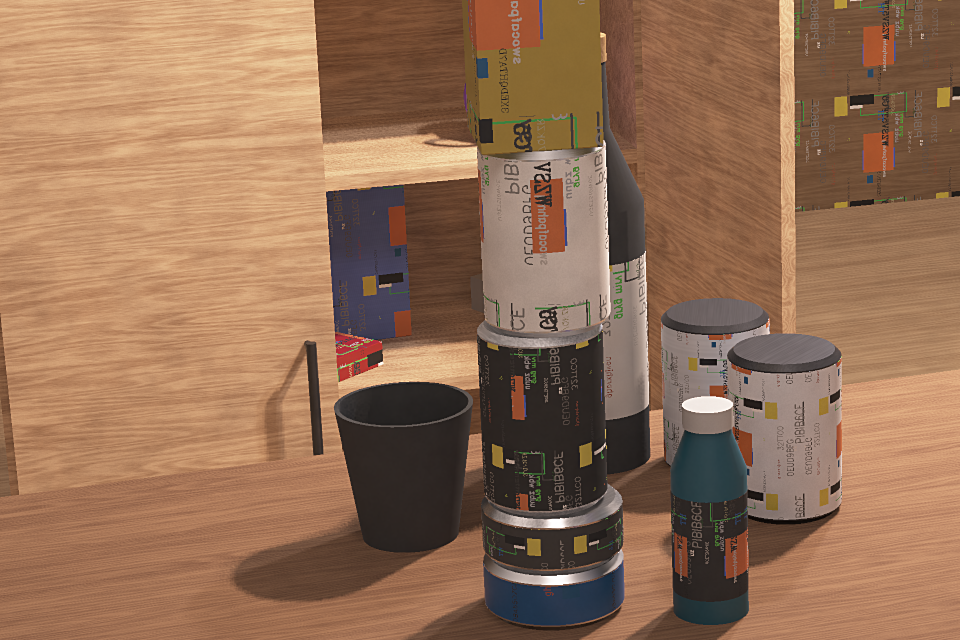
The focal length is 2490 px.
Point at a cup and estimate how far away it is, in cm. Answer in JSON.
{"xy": [406, 461], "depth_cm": 157.5}
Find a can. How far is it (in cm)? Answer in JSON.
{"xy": [542, 421], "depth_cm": 144.2}
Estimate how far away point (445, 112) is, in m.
2.814
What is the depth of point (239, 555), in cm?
161.1
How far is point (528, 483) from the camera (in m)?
1.454
